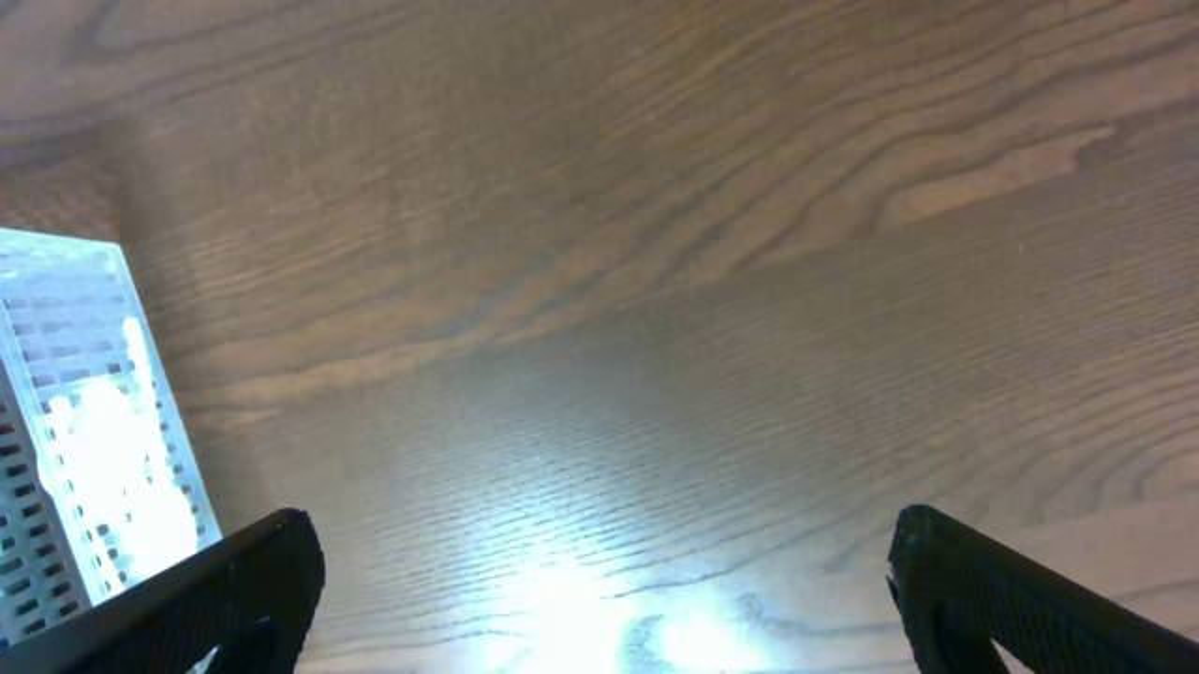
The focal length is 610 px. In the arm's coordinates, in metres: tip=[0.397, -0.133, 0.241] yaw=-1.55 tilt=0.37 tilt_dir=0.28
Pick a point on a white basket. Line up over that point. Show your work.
White basket: at (105, 508)
Spot straight below the gripper: (640, 365)
Error right in the image ≈ -0.276 m
Error up in the image ≈ -0.072 m
Image right, in the arm's axes = (cos(yaw), sin(yaw)) = (cos(-1.55), sin(-1.55)) = (0.021, -1.000)
Image up, in the arm's axes = (-sin(yaw), cos(yaw)) = (1.000, 0.021)
Move = error right × image right + error up × image up = -0.276 × (0.021, -1.000) + (-0.072) × (1.000, 0.021) = (-0.078, 0.274) m
Goal = tip + move = (0.397, -0.133) + (-0.078, 0.274) = (0.319, 0.141) m
Distance to move = √((-0.078)² + 0.274²) = 0.285 m
Lined up to begin with (within 0.02 m)? 0.285 ≥ 0.02, so no
